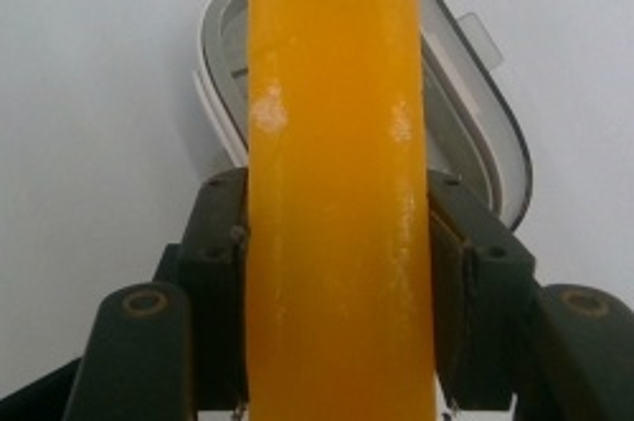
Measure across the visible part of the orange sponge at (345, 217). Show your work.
True size ≈ 2.8 cm
Endpoints: (250, 221), (428, 215)
Size in pixels = √((428 - 250)² + (221 - 215)²) = 178 px
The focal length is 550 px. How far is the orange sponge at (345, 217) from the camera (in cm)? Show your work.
Distance = focal length × true size / size in pixels = 550 × 2.8 / 178 = 8.7 cm
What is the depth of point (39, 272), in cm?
21.4
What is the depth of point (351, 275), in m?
0.084
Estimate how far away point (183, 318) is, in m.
0.070
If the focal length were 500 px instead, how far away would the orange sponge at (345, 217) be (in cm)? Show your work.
Distance = focal length × true size / size in pixels = 500 × 2.8 / 178 = 7.9 cm
